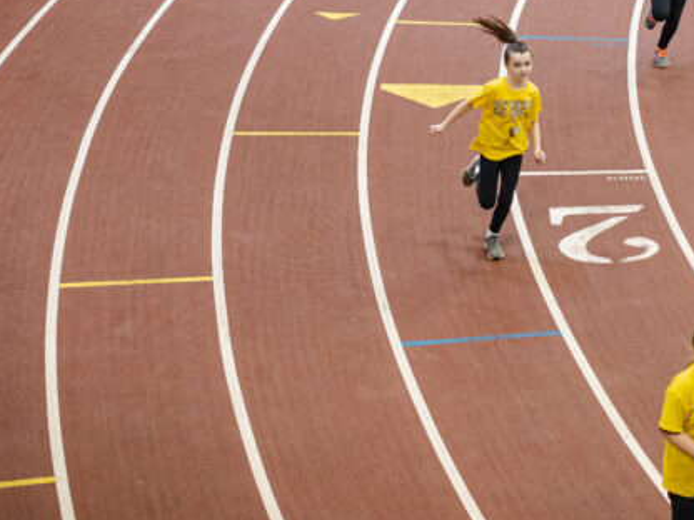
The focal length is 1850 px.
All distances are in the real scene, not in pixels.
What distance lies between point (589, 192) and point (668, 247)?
112 cm

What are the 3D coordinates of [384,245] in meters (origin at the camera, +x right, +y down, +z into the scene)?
(0.28, -0.10, 13.66)

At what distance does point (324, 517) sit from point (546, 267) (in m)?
3.53

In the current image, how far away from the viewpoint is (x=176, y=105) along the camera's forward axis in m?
16.0

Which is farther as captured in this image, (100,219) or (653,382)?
(100,219)

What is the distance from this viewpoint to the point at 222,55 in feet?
56.2

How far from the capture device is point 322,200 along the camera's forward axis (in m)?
14.3

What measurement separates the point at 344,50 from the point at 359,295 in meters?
4.84

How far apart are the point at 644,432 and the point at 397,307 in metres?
2.20

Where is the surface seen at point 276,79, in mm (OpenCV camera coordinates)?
(-635, -1621, 16601)

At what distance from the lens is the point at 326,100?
1613cm

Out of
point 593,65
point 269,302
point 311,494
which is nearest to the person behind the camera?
point 311,494

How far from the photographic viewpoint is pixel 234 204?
14266 mm

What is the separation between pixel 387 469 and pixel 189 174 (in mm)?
4491

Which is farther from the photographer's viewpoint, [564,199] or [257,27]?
[257,27]

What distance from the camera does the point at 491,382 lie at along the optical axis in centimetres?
1191

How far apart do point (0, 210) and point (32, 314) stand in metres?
1.72

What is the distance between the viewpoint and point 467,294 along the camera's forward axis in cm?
1300

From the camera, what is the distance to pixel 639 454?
1112cm

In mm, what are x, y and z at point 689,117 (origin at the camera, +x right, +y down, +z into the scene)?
(2948, -1222, 15766)

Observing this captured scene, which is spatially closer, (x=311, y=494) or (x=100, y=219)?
(x=311, y=494)

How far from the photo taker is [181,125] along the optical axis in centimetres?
1564

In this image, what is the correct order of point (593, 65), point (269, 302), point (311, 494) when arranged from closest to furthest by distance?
point (311, 494) < point (269, 302) < point (593, 65)
